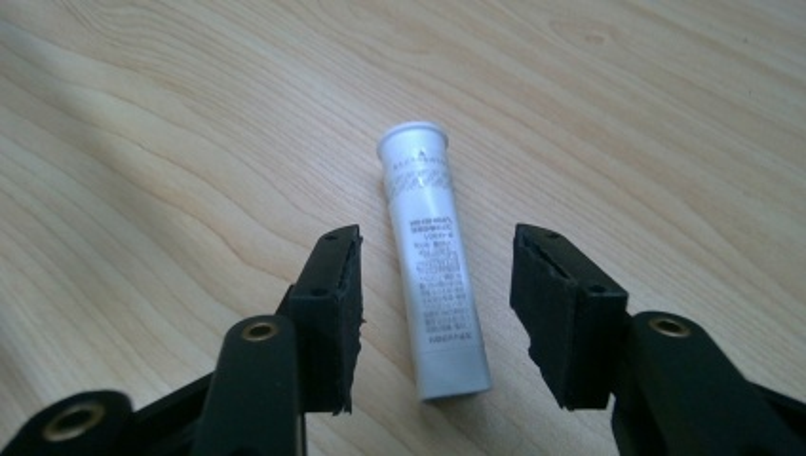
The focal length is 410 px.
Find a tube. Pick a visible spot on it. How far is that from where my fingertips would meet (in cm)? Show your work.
Where the fingertips would meet: pixel (435, 252), depth ≈ 11.2 cm
Tube: pixel (432, 261), depth ≈ 12.4 cm
Ahead = object depth - fingertip depth = 12.4 - 11.2 = 1.2 cm
Right of the fingertips ≈ 0.0 cm
Down from the fingertips ≈ 0.3 cm
Distance = sqrt(ahead^2 + right^2 + down^2) = sqrt(1.2^2 + 0.0^2 + 0.3^2) = 1.2 cm
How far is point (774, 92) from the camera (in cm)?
19.1
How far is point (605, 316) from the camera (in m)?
0.070
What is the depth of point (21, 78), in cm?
18.2
